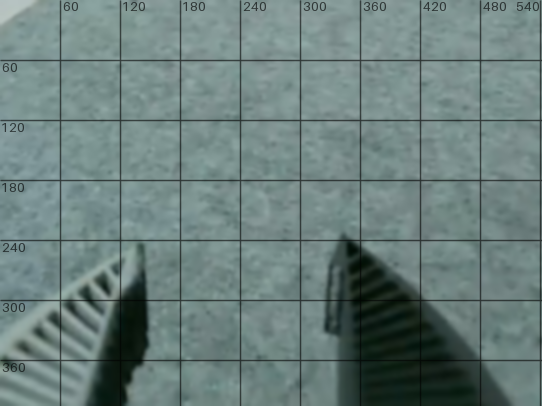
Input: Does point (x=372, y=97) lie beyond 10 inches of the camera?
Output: Yes.
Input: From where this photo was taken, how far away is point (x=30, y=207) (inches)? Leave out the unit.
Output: 13.1
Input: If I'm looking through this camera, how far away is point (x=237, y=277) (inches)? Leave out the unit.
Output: 11.6
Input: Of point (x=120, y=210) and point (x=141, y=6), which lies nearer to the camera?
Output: point (x=120, y=210)
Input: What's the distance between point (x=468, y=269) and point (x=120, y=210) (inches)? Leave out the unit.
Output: 6.4
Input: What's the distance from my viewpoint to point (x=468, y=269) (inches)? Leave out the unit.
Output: 11.5
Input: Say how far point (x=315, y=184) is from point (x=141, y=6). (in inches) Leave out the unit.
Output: 9.0
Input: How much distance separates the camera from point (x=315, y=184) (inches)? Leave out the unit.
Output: 13.2
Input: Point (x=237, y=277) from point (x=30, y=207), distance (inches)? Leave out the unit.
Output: 4.7
